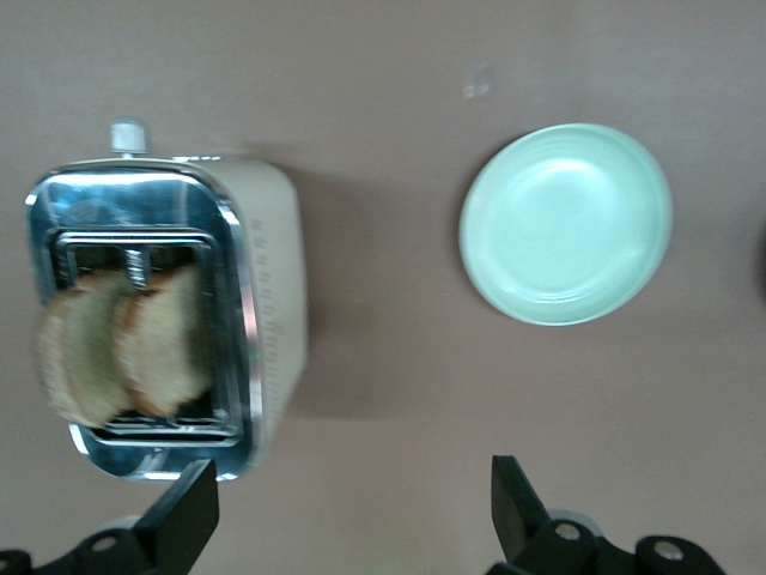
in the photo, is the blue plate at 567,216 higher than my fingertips Yes.
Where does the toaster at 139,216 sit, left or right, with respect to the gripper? I'd say left.
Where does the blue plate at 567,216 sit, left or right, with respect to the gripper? I'd say right.
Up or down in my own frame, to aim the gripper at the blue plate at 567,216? Move up.
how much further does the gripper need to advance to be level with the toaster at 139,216 The toaster at 139,216 is 14.7 cm ahead.
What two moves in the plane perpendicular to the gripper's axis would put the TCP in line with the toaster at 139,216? Move the gripper 15.2 cm left and 10.0 cm up.
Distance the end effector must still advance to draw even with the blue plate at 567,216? 31.4 cm forward.
